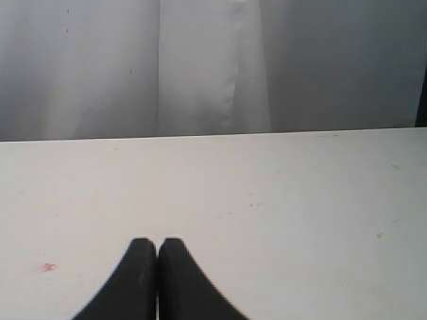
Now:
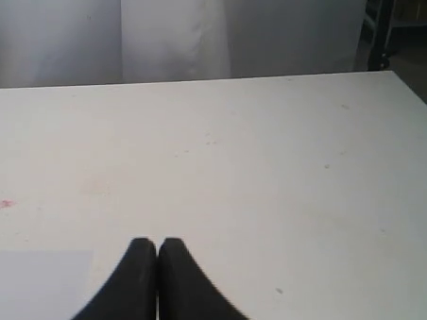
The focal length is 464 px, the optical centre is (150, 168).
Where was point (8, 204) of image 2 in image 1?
[50, 267]
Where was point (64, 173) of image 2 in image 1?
[105, 234]
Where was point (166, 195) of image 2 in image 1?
[209, 263]
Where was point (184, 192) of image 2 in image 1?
[228, 260]
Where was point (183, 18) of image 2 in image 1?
[224, 72]
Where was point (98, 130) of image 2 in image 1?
[139, 188]
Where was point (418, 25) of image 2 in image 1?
out of view
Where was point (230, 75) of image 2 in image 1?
[271, 128]
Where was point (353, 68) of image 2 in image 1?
[401, 121]
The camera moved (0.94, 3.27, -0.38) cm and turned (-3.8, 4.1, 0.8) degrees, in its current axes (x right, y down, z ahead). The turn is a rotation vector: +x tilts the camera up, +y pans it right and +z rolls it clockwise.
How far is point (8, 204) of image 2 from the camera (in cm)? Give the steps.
Match in image 1: (50, 267)
Lens distortion: small
Corrected for the turn = (50, 267) rotated by (3.8, -4.1, -0.8) degrees = (17, 238)
Disparity in y = 238 - 204 = 34 px
Pixels from centre = 238 - 168 = 70 px
Depth = (focal length × move down - pixels from centre × move ahead) / disparity = (464 × 3.27 - 70 × (-0.38)) / 34 = (1517.28 - (-26.6)) / 34 = 1543.88 / 34 = 45.4 cm
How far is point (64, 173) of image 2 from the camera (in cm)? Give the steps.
Match in image 1: (105, 234)
Lens distortion: small
Corrected for the turn = (105, 234) rotated by (3.8, -4.1, -0.8) degrees = (72, 204)
Disparity in y = 204 - 173 = 31 px
Pixels from centre = 204 - 168 = 36 px
Depth = (focal length × move down - pixels from centre × move ahead) / disparity = (464 × 3.27 - 36 × (-0.38)) / 31 = (1517.28 - (-13.68)) / 31 = 1530.96 / 31 = 49.4 cm
